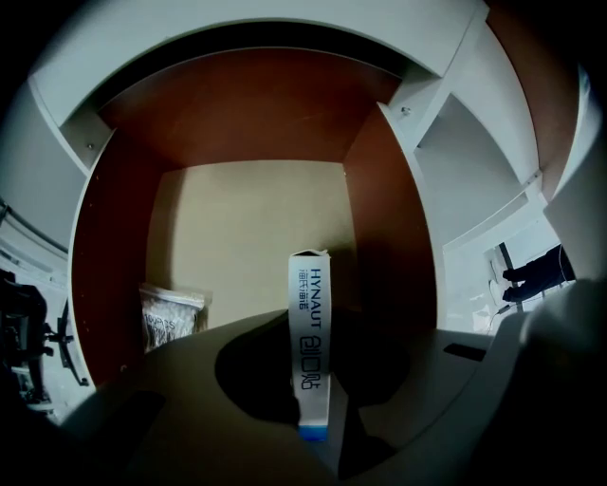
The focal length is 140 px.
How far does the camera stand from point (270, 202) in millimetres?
167

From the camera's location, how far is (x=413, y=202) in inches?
3.22

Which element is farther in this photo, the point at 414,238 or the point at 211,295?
the point at 211,295

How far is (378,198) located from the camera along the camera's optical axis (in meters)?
0.12

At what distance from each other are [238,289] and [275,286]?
0.04 metres

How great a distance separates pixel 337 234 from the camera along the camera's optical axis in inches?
6.57

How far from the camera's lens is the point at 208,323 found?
0.426 ft

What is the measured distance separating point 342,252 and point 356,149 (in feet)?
0.41

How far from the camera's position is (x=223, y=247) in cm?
15.0

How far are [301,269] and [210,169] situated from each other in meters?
0.20

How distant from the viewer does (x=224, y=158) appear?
168mm

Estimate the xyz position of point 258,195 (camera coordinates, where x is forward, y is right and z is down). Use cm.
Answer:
(16.7, -5.7, -5.7)

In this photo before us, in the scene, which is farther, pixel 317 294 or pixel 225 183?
pixel 225 183

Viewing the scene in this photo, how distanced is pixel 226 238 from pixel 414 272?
18.1 centimetres

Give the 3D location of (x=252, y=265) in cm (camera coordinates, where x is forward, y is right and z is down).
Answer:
(15.0, -5.7, 2.6)

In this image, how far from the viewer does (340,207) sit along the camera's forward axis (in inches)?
6.89

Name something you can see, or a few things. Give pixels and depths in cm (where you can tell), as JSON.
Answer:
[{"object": "open drawer", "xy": [379, 218], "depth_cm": 12.1}, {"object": "slim white box", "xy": [309, 323], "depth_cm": 7.2}, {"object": "small clear bag", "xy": [171, 318]}]

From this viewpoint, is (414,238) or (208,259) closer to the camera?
(414,238)
